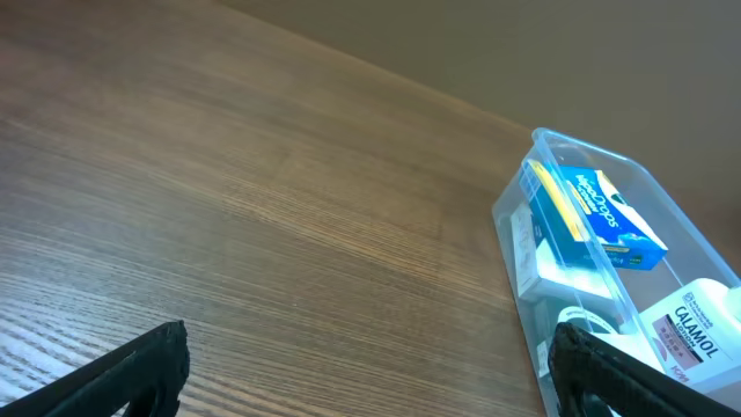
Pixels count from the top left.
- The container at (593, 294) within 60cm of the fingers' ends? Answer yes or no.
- yes
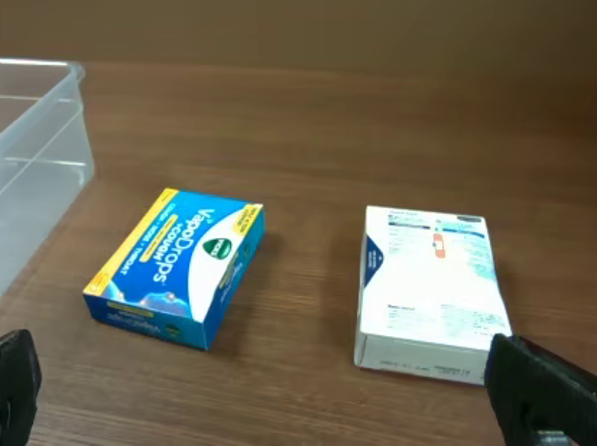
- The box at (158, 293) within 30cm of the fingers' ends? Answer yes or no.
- yes
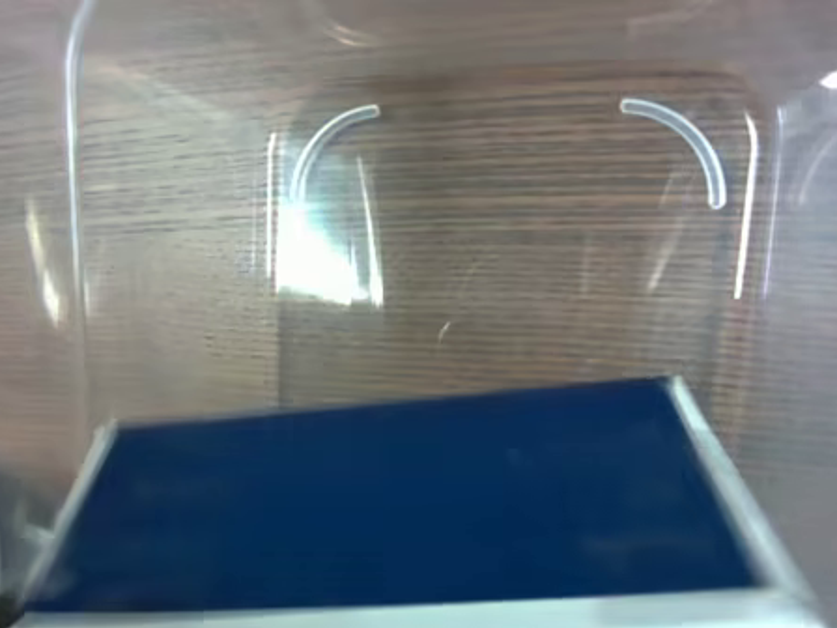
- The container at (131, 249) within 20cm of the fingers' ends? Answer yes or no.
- yes
